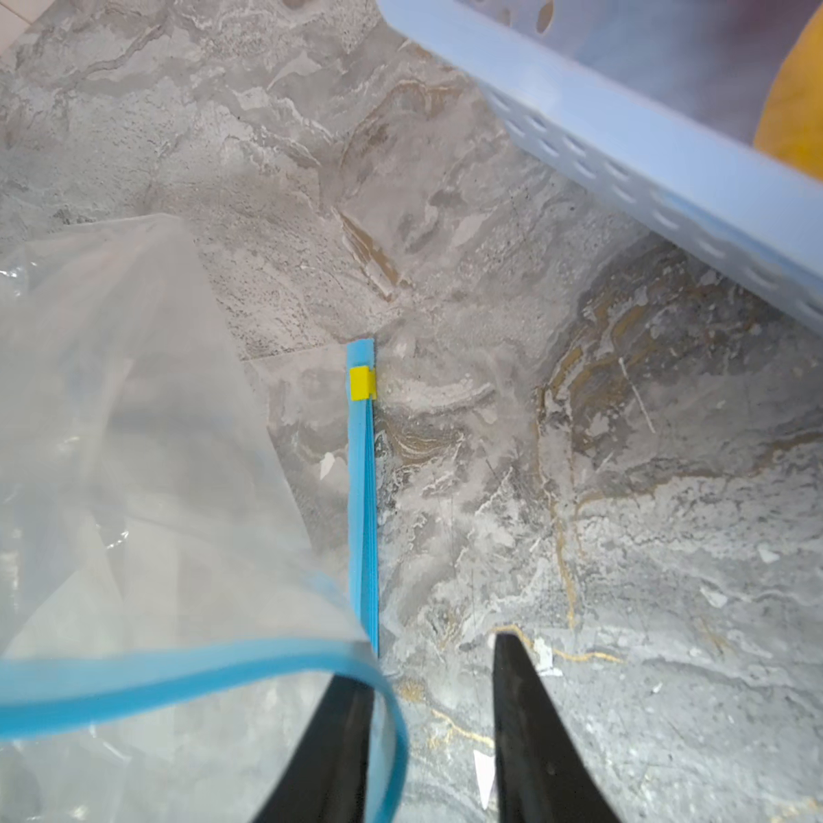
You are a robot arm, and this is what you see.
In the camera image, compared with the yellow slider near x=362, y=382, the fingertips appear lower.
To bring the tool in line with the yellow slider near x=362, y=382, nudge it left.
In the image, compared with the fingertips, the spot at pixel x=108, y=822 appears lower.
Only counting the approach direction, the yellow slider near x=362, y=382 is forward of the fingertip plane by 12.8 centimeters.
